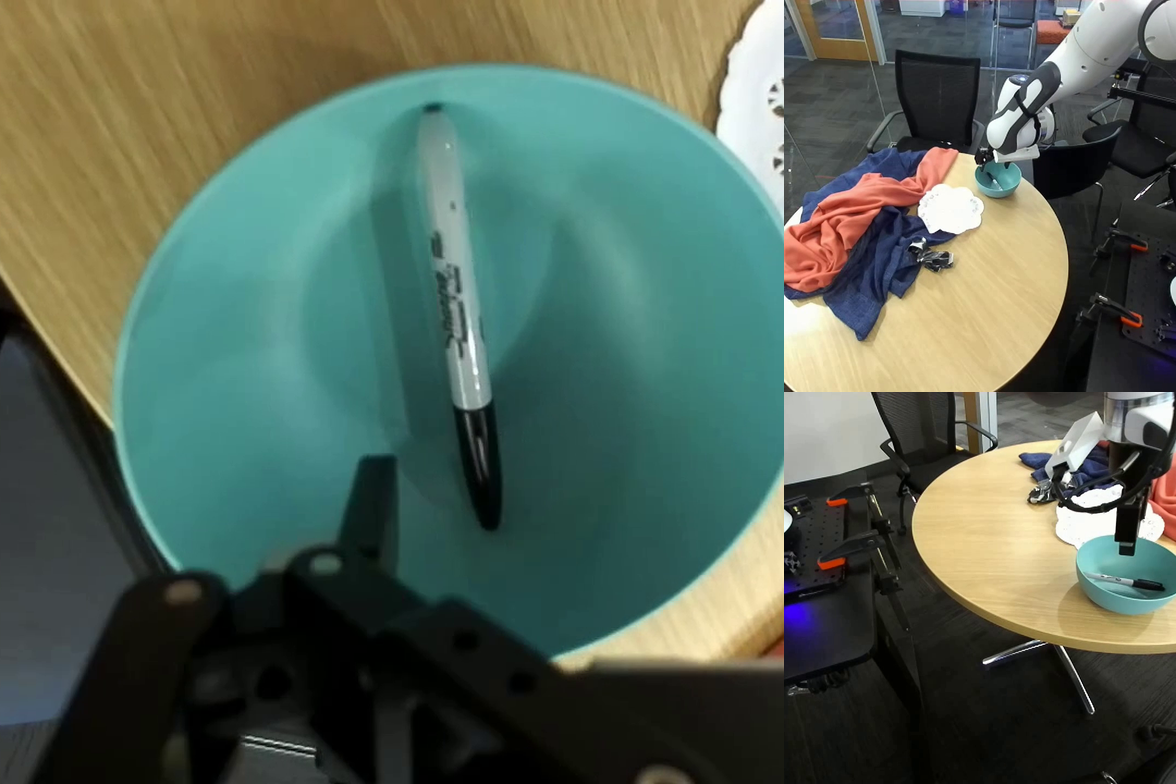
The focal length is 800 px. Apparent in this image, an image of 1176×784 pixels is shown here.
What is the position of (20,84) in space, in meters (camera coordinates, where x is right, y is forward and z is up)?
(-0.094, 0.213, 0.078)

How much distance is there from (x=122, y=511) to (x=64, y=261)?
1.357 ft

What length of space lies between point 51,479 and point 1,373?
9.0 cm

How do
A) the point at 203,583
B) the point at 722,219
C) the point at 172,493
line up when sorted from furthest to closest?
the point at 172,493, the point at 722,219, the point at 203,583

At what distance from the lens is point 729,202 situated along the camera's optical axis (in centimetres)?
17.3

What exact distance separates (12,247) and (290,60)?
95 millimetres

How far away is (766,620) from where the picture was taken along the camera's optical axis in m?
0.33

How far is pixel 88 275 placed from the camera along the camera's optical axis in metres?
0.24

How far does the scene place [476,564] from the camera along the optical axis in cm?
25.3

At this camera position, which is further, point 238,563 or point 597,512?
point 597,512

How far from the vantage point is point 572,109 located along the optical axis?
0.17 meters

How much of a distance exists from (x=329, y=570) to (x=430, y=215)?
0.384ft

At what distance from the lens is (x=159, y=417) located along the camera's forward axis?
197 millimetres

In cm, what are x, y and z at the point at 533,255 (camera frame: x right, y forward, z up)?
(4.2, 23.6, 4.1)

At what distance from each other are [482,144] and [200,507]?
119mm

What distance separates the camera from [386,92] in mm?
152

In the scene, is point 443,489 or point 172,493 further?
point 443,489

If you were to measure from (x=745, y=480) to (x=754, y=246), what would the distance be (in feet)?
0.22

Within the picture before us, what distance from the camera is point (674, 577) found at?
0.22 m

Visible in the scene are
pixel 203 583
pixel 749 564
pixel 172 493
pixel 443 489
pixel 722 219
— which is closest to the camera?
pixel 203 583

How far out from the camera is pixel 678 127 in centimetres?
15.9

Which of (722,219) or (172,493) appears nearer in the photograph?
(722,219)

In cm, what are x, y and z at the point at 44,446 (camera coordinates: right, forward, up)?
(-23.7, 57.0, -3.7)
